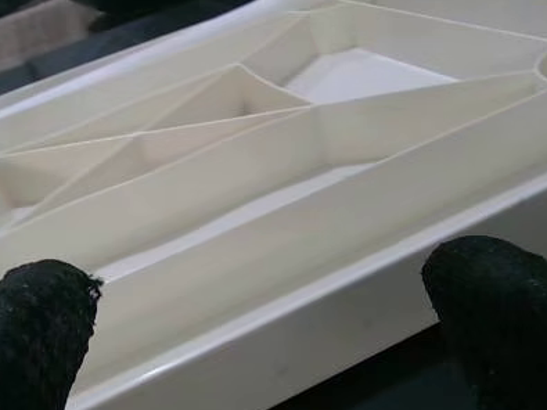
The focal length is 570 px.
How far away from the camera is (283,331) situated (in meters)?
0.156

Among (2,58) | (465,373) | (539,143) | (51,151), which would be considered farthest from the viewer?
(2,58)

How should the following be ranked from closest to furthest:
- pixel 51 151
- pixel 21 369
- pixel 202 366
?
pixel 21 369
pixel 202 366
pixel 51 151

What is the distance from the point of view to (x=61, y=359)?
0.083 m

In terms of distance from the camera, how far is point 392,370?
0.172 metres

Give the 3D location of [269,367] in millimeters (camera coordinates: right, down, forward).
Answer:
(-1, 46, 160)

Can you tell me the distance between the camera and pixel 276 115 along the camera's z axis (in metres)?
0.256

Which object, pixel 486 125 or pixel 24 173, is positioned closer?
pixel 486 125

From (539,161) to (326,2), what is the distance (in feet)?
0.861

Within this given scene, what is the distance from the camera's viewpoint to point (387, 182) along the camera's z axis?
171mm

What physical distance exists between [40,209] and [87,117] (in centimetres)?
13.9

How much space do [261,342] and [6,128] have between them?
10.61 inches

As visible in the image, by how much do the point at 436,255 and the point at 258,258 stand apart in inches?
3.02

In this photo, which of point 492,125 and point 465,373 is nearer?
point 465,373

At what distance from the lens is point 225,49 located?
0.388 m

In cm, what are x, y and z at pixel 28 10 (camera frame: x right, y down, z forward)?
(-43.2, -34.3, 98.3)

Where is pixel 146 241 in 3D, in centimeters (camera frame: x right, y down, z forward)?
(-5.4, 1.6, 23.8)

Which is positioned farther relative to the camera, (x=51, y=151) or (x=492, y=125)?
(x=51, y=151)

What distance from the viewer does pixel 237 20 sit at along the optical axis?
1.344 ft

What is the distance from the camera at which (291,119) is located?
0.252 metres

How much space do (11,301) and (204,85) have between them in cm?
27.2

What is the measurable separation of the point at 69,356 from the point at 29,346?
0.55 inches

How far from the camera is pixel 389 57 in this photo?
1.201ft
